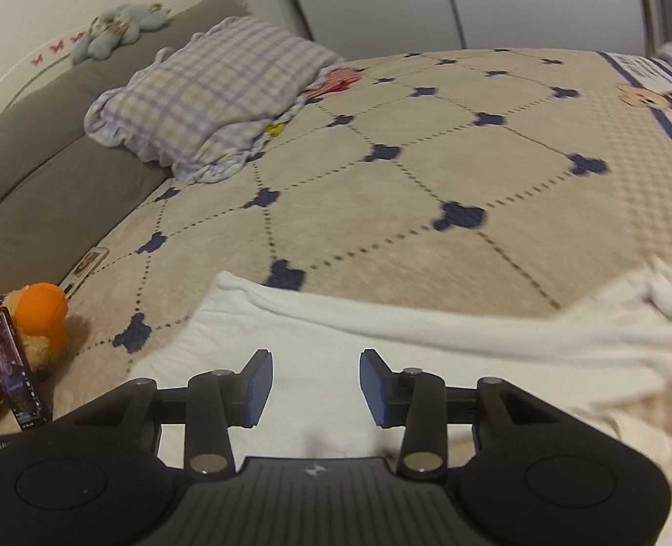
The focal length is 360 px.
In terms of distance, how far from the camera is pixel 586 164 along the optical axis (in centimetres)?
37.8

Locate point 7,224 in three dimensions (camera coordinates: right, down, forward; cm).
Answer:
(-65.8, -9.8, 50.2)

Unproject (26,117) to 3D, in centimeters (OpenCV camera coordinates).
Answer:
(-69.1, -35.3, 53.7)

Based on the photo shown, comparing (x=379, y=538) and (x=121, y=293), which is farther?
(x=121, y=293)

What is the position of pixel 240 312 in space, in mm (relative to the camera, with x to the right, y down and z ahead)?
(-95, 40, 353)

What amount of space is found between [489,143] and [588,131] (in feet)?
0.58

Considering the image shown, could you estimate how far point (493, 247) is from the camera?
329 millimetres

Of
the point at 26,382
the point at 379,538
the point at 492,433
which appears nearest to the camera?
the point at 379,538

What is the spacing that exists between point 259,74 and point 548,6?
47.50 inches

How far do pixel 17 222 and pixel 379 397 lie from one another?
0.79 metres

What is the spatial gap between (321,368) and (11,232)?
695 mm

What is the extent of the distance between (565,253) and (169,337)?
423 mm

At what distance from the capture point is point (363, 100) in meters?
0.78

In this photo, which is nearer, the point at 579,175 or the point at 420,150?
the point at 579,175

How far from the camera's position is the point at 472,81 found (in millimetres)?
698

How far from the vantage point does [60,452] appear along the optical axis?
0.04 metres

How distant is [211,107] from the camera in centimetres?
72.1

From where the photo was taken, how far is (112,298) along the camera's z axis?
0.47 m

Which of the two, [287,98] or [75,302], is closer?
[75,302]

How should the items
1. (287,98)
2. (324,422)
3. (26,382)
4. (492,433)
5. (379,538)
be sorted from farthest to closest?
(287,98), (26,382), (324,422), (492,433), (379,538)

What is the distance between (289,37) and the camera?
929mm

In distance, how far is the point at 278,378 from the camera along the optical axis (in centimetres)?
28.0

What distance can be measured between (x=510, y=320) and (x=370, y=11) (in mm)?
1666
